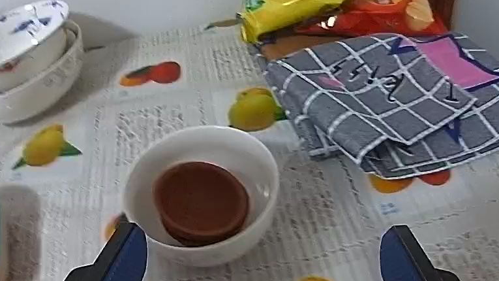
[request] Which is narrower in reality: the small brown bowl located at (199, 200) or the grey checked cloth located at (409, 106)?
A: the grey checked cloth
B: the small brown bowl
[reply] B
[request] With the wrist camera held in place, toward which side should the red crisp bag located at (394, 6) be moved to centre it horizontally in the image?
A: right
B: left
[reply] B
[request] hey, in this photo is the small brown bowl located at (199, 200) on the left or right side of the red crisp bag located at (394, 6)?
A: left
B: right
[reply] A
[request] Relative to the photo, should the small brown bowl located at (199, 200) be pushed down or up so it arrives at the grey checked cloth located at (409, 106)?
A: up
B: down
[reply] A
